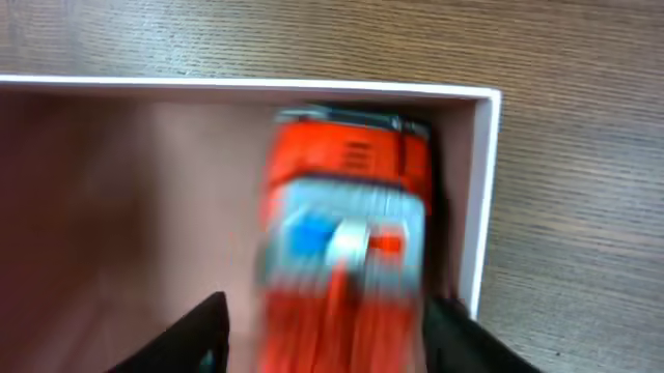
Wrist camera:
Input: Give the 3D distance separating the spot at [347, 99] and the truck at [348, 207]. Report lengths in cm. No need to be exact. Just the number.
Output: 4
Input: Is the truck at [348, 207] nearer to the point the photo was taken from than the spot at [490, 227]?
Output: Yes.
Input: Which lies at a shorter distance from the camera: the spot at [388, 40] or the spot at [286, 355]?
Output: spot at [286, 355]
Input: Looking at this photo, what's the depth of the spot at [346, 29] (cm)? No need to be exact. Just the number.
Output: 16
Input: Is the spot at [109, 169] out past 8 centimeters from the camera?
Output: Yes.
